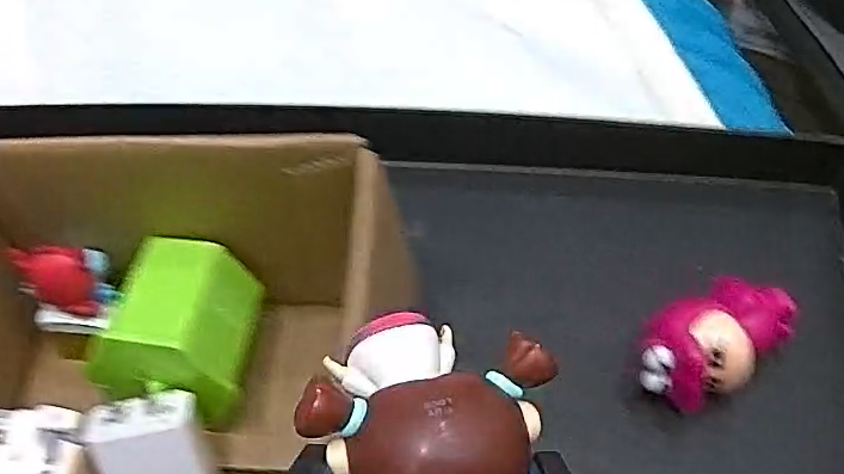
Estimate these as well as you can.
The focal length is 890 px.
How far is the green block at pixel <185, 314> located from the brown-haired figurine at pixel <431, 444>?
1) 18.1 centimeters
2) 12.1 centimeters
1

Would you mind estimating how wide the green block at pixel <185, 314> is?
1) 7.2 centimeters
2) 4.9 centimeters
2

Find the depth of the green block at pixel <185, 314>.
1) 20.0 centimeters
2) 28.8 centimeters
2

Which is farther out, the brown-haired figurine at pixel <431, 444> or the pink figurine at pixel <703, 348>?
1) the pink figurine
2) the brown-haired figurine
1

